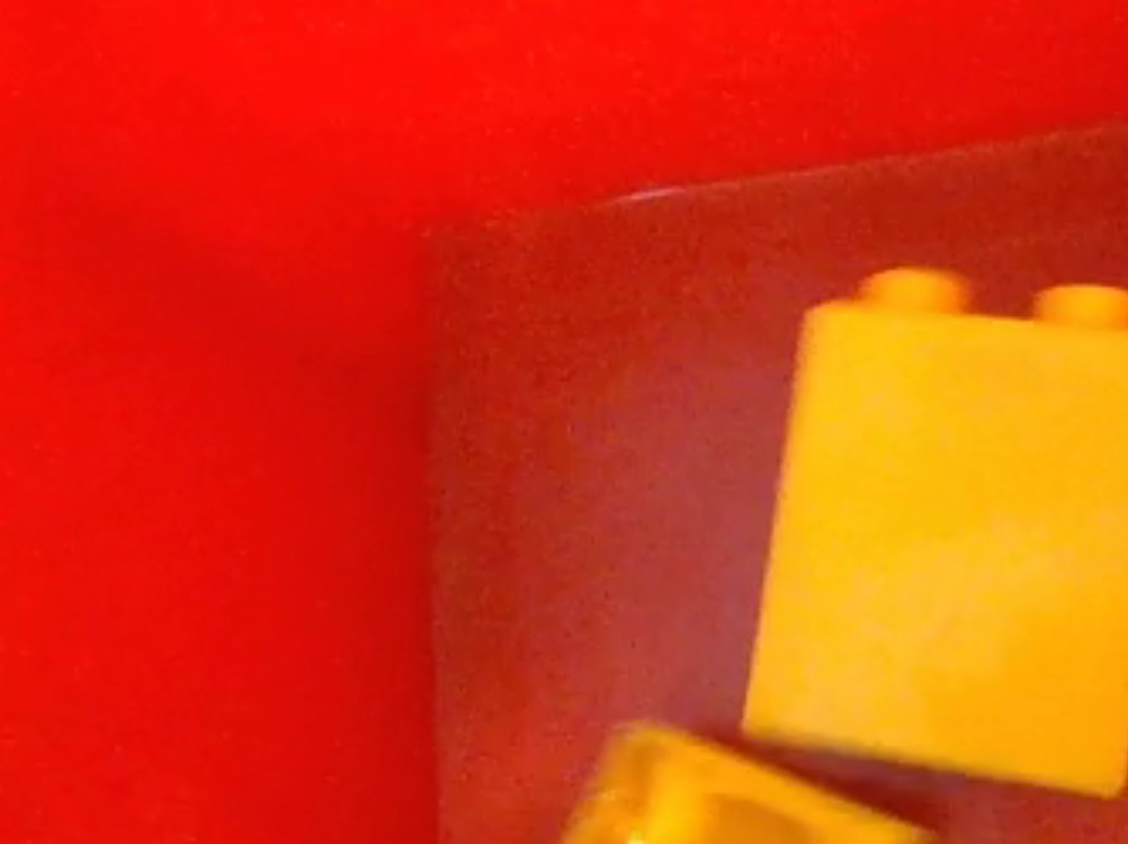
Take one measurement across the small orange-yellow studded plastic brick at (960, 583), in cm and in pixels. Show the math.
Actual size ≈ 4.1 cm
Endpoints: (932, 765), (1001, 318)
Size in pixels = √((1001 - 932)² + (765 - 318)²) = 452 px
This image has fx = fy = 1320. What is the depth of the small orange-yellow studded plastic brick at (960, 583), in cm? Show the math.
Distance from the camera = focal length · actual size / size in pixels = 1320 · 4.1 / 452 = 12.0 cm
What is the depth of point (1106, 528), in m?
0.115
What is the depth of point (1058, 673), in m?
0.115
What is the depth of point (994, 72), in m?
0.144
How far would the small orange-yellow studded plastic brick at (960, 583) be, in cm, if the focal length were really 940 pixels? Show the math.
Distance from the camera = focal length · actual size / size in pixels = 940 · 4.1 / 452 = 8.5 cm
